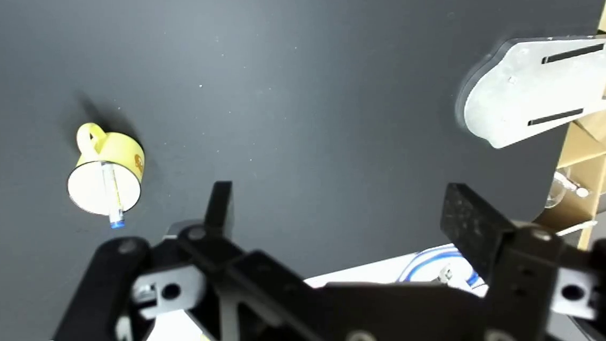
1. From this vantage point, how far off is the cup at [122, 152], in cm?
54.4 cm.
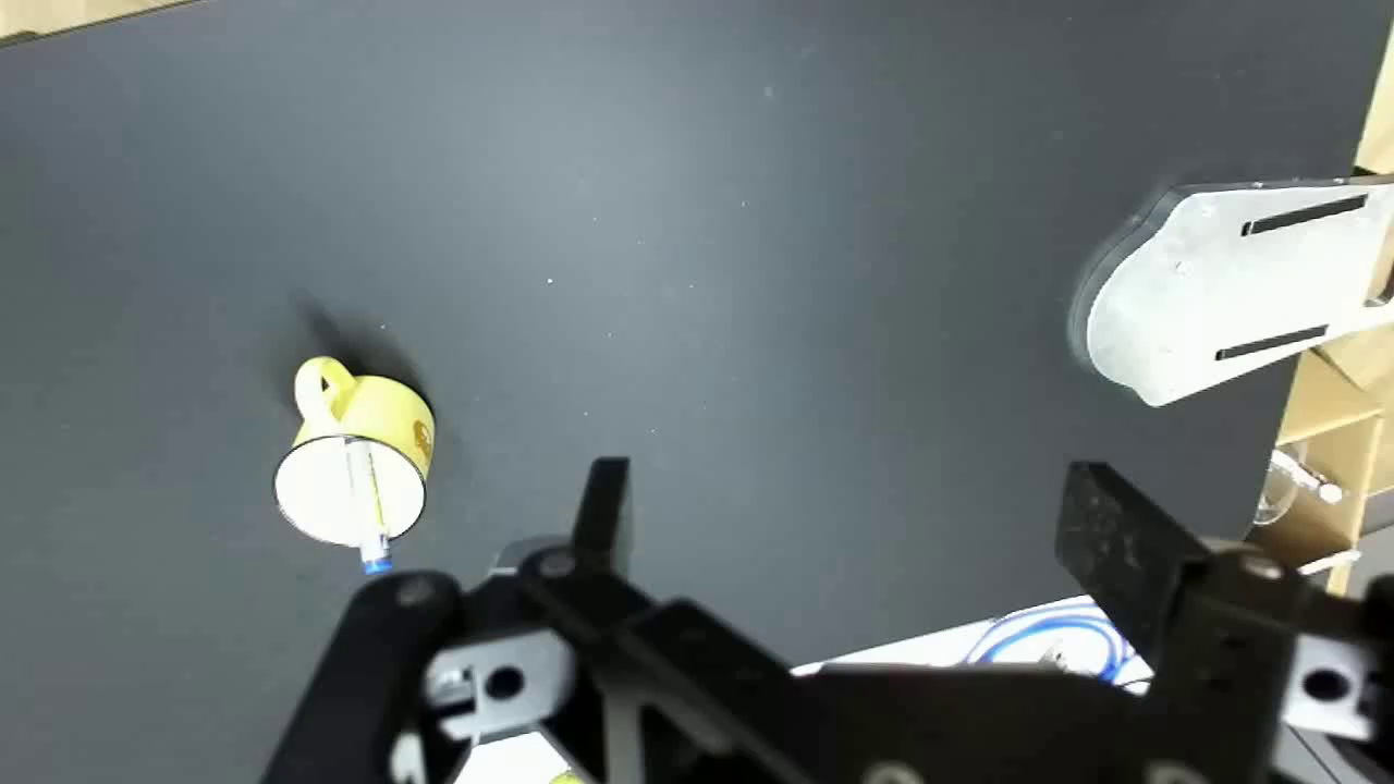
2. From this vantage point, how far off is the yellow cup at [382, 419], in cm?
53.7 cm.
